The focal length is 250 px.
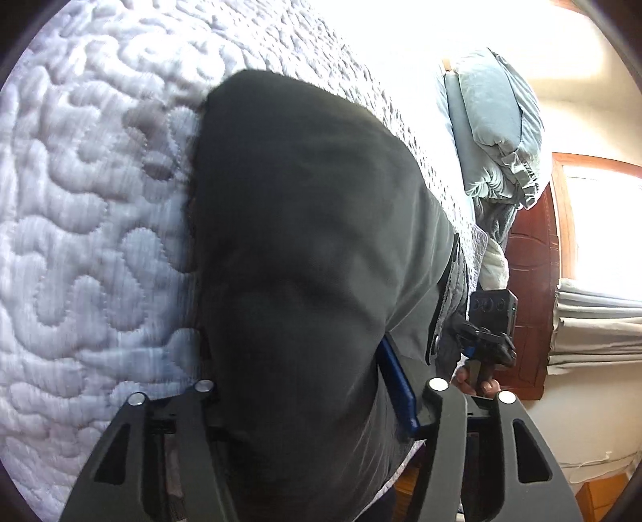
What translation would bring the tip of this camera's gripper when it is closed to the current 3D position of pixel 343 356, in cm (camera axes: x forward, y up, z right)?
(-4.7, 0.5, 0.8)

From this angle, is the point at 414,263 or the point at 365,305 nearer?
the point at 365,305

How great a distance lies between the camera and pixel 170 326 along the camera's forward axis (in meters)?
0.097

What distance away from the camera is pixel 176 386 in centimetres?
9.7

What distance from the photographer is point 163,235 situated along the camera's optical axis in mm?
94

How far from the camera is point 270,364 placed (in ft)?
0.250

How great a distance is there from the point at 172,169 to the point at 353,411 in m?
0.133

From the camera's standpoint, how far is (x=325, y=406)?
0.078 m

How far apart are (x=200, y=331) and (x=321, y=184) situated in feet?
0.293

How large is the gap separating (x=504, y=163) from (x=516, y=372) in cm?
117.4

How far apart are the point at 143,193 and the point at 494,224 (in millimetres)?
1244

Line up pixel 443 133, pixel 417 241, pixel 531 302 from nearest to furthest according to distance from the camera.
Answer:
1. pixel 417 241
2. pixel 443 133
3. pixel 531 302

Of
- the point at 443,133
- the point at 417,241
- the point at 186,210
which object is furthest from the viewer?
the point at 443,133

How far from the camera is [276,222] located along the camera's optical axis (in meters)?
0.080

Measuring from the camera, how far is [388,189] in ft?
0.324

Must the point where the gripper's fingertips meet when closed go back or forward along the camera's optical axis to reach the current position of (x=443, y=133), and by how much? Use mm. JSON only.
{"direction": "forward", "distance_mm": 486}

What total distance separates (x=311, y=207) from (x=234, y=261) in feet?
0.109

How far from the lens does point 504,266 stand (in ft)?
2.976

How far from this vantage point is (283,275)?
0.081 metres

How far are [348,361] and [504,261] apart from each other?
117.2cm

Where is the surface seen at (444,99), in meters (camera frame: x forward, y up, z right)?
(0.701, 0.681, 0.488)

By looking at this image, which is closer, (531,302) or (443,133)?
(443,133)

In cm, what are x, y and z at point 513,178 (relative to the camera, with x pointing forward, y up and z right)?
(75.7, 40.6, 82.5)

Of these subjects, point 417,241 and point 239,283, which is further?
point 417,241

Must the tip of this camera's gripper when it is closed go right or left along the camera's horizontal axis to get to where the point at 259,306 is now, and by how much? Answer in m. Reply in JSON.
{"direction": "left", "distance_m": 0.020}

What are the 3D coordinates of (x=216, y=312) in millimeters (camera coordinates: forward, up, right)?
(84, -15, -39)

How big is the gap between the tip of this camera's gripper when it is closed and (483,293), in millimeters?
360
